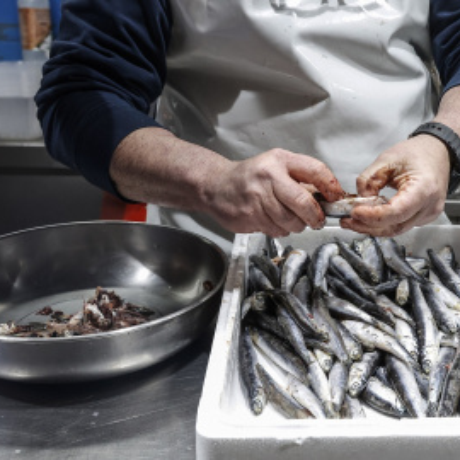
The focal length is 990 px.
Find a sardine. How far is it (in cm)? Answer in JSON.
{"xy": [425, 329], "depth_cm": 93.1}
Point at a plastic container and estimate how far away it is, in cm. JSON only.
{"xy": [14, 97], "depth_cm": 194.9}
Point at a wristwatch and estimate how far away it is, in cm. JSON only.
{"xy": [454, 150], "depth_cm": 102.8}
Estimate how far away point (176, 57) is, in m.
1.194
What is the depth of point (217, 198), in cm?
96.4
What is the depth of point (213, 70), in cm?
119.7
